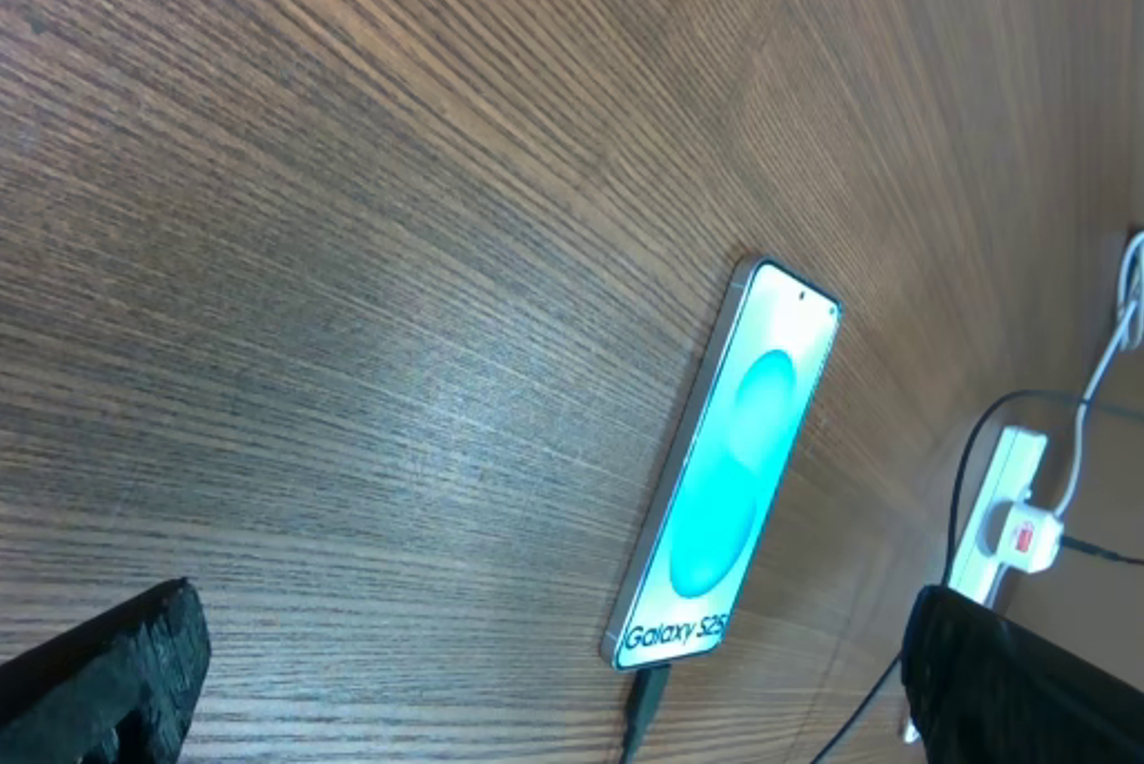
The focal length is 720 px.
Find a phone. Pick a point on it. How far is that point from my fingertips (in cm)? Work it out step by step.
Where the fingertips would meet: pixel (558, 621), depth ≈ 9.5 cm
Phone: pixel (775, 330), depth ≈ 24.8 cm
Ahead = object depth − fingertip depth = 24.8 − 9.5 = 15.3 cm
Right of the fingertips ≈ 7.3 cm
Down from the fingertips ≈ -4.6 cm
Straight-line distance = √(ahead² + right² + down²) = √(15.3² + 7.3² + (-4.6)²) = 17.6 cm
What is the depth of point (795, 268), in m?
0.263
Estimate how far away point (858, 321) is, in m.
0.314
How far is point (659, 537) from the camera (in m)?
0.237
